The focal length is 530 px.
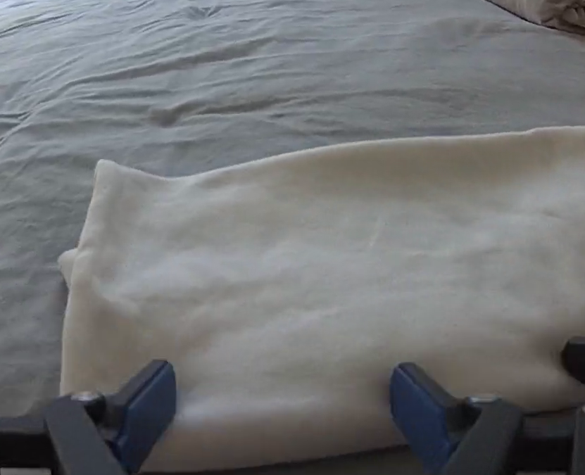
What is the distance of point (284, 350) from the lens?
17.0cm

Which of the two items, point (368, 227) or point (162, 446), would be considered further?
point (368, 227)

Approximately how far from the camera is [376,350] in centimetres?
16.8

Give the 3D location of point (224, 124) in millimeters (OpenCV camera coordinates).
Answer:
(-48, -79, 361)

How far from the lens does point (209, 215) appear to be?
0.756 ft

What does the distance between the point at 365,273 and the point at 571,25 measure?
59.6 centimetres

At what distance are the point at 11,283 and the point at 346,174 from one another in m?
0.172

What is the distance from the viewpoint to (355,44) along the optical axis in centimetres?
51.3

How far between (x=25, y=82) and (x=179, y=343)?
46.5cm

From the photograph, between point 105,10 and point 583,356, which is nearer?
point 583,356

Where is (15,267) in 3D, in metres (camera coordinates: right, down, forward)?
(-0.139, 0.015, 0.238)

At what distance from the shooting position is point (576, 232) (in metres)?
0.219

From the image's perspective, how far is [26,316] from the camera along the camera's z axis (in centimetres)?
21.0

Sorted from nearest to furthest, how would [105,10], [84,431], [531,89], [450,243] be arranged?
1. [84,431]
2. [450,243]
3. [531,89]
4. [105,10]

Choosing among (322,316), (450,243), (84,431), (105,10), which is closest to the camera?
(84,431)

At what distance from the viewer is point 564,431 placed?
0.086 m

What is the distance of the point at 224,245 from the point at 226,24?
1.592ft

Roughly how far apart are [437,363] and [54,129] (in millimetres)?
338

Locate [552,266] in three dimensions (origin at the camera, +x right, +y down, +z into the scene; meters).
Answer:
(0.109, 0.012, 0.201)

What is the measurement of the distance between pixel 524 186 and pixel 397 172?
0.069 meters

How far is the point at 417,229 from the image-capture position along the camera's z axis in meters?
0.226

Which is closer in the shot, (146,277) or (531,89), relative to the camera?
(146,277)

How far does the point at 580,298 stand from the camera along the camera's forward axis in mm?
185
